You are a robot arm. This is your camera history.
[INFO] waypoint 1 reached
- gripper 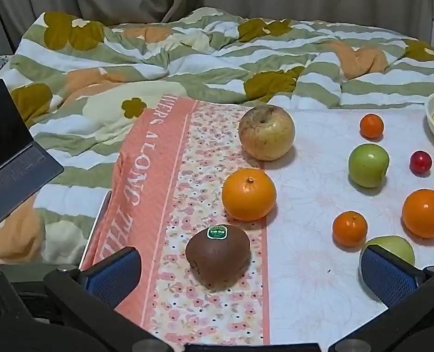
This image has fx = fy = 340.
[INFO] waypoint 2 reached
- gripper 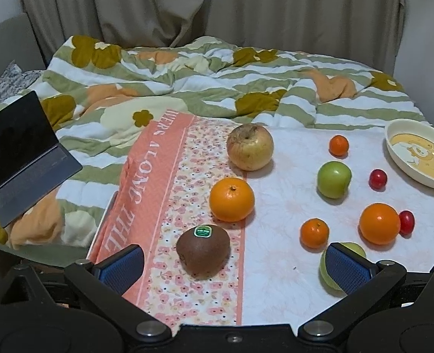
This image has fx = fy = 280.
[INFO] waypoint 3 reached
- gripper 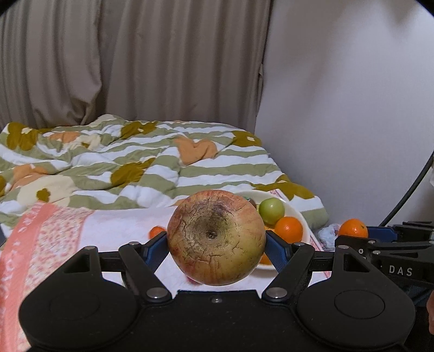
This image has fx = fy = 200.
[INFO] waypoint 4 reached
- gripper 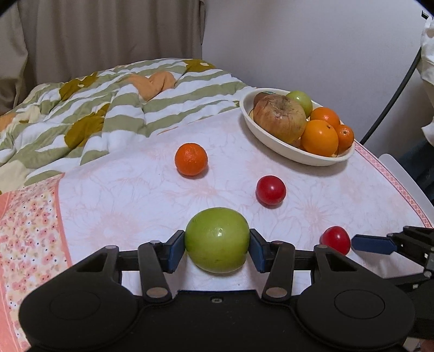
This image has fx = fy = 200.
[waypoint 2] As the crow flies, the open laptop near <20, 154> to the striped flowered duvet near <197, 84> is 67.4 centimetres.
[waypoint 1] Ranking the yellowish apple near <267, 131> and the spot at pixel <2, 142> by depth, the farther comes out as the spot at pixel <2, 142>.
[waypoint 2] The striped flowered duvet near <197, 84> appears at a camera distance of 102.0 centimetres.
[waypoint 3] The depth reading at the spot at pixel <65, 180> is 63.2 centimetres.
